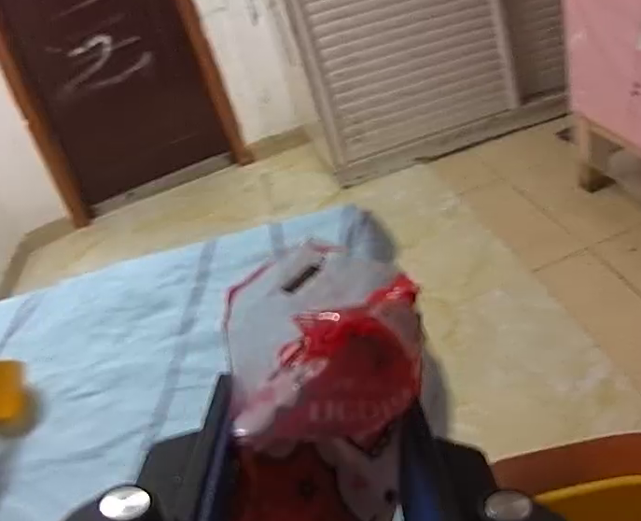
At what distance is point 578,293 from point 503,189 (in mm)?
584

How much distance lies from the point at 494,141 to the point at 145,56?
59.71 inches

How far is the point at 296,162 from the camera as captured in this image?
245.7 cm

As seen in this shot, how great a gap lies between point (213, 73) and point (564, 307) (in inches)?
69.51

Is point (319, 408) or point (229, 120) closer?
point (319, 408)

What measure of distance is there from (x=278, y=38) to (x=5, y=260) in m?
1.525

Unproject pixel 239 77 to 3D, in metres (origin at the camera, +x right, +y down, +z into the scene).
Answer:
(-0.358, -0.808, 2.442)

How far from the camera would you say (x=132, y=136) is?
248.5cm

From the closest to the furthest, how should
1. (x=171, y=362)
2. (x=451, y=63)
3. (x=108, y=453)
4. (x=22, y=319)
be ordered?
(x=108, y=453)
(x=171, y=362)
(x=22, y=319)
(x=451, y=63)

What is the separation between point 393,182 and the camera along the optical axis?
2.060m

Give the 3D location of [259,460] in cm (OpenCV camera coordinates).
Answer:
(-1.1, 3.5, 9.7)

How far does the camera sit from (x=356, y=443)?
97mm

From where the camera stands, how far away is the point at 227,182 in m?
2.487

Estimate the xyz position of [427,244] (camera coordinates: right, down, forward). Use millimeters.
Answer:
(317, -49, 1683)

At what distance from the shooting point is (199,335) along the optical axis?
12.60 inches

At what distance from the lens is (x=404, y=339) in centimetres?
9.7

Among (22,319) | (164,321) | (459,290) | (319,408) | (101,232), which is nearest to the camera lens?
(319,408)

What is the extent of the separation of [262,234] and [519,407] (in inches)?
35.63

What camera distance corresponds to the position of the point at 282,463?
0.097m

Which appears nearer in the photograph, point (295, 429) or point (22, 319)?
point (295, 429)

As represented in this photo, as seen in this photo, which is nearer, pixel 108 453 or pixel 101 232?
pixel 108 453

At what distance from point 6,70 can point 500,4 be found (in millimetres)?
2043

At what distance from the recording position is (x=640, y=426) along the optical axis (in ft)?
3.173
